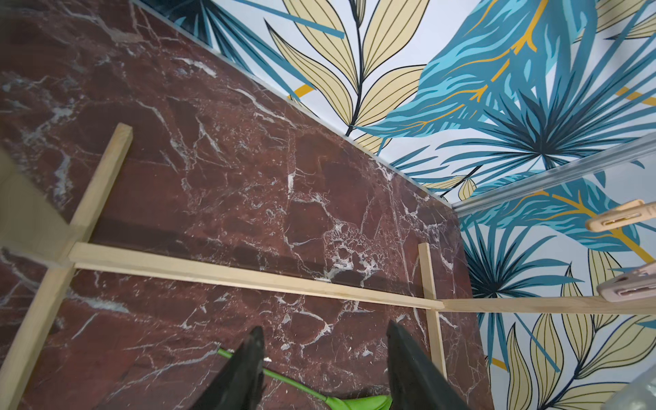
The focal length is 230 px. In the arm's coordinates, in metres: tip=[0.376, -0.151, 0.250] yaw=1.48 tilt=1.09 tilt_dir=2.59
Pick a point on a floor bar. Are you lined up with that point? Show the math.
Floor bar: pixel (248, 275)
Where the gripper would land if lowered vertically: (193, 326)
Offset right in the picture ~ 0.036 m
Offset up in the picture ~ 0.049 m
Picture right, in the arm's axes = (cos(yaw), sin(yaw)) = (cos(1.48), sin(1.48)) = (0.091, 0.996)
Picture up, in the arm's axes = (-sin(yaw), cos(yaw)) = (-0.996, 0.091)
Move = offset right * picture right + offset up * picture up = 0.036 * (0.091, 0.996) + 0.049 * (-0.996, 0.091) = (-0.046, 0.040) m
New position = tip + move = (0.376, -0.151) + (-0.046, 0.040) = (0.330, -0.111) m
Distance to move = sqrt((-0.046)**2 + 0.040**2) = 0.061 m
Lined up (within 0.02 m)? 0.061 >= 0.02, so no
